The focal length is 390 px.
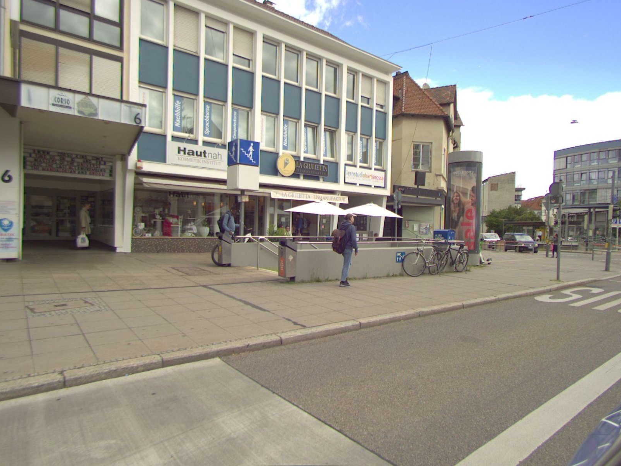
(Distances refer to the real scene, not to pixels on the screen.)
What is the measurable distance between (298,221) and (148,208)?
291 inches

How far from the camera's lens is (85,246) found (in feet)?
44.9

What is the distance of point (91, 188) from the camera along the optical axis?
1572cm

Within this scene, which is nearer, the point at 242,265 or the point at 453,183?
the point at 242,265

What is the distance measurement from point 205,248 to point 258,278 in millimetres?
7234

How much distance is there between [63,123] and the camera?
9.64 meters

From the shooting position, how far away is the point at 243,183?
11.7 meters

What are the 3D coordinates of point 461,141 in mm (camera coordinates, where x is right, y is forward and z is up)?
(13378, 34339, 7814)

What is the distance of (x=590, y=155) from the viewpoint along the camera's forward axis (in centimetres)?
7717

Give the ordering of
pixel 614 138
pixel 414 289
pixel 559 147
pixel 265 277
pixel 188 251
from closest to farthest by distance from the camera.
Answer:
pixel 414 289 → pixel 265 277 → pixel 188 251 → pixel 614 138 → pixel 559 147

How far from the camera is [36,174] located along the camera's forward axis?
14280 millimetres

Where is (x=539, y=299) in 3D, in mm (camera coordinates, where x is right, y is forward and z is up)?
(5064, 8627, -1410)

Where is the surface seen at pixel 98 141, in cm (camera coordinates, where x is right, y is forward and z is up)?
(-647, 1163, 270)

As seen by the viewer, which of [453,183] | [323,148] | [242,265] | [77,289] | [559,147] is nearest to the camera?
[77,289]

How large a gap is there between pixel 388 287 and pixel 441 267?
3842mm

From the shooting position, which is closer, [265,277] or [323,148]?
[265,277]

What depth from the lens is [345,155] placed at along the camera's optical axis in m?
19.8

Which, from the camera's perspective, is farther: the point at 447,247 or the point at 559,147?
the point at 559,147

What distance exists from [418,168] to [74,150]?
19.5 meters

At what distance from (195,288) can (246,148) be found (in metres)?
5.55

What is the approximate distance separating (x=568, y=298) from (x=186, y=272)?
902 centimetres

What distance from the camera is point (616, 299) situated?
8.79 meters

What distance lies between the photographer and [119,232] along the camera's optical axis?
13686 mm
